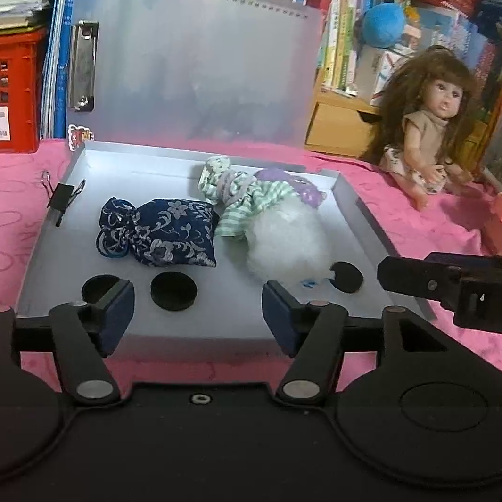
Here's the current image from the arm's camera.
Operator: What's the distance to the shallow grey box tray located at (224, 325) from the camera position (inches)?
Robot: 9.5 in from the camera.
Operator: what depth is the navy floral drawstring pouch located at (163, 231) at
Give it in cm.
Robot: It's roughly 26.7 cm from the lens.
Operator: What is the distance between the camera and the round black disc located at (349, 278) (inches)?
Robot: Somewhere near 11.5 in.
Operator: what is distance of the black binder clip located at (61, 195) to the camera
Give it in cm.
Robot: 27.6 cm, roughly.
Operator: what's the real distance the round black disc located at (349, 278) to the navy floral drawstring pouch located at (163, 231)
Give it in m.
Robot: ~0.171 m
